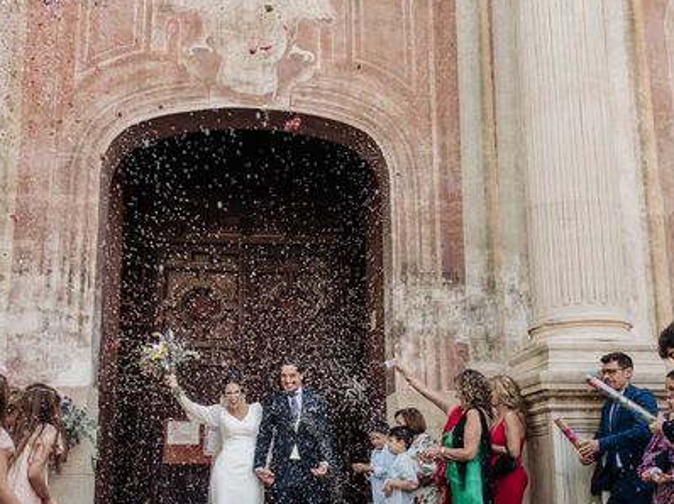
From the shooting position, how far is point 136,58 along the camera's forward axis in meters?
8.17

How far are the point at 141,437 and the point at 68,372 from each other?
1.96 metres

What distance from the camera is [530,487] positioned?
6.22m

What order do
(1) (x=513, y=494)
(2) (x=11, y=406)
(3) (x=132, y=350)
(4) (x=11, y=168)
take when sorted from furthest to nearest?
1. (3) (x=132, y=350)
2. (4) (x=11, y=168)
3. (1) (x=513, y=494)
4. (2) (x=11, y=406)

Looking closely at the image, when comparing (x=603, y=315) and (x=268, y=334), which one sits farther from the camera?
(x=268, y=334)

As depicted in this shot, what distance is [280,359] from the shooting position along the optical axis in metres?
9.53

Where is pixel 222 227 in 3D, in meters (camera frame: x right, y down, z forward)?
(-1.41, -0.30, 10.06)

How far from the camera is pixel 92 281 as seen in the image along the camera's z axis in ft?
24.9

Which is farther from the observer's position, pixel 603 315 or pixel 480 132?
pixel 480 132

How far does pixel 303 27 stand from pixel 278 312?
3.29m

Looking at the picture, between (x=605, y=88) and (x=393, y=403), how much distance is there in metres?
3.40

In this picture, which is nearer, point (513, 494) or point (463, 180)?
point (513, 494)

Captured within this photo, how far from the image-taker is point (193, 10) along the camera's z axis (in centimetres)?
837

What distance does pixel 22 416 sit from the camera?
4287 millimetres

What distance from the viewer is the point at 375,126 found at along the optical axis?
8402mm

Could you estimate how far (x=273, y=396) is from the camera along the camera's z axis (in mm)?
6513

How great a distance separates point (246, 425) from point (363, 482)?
2.50 meters

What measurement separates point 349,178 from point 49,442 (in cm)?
612

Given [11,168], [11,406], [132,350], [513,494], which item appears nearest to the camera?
[11,406]

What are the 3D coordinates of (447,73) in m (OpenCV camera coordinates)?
(1.14, -1.84, 8.63)

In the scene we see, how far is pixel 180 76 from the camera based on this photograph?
819 cm

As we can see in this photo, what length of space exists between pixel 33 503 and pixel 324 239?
6213 millimetres

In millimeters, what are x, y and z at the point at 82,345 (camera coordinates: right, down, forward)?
(-2338, 862, 7369)
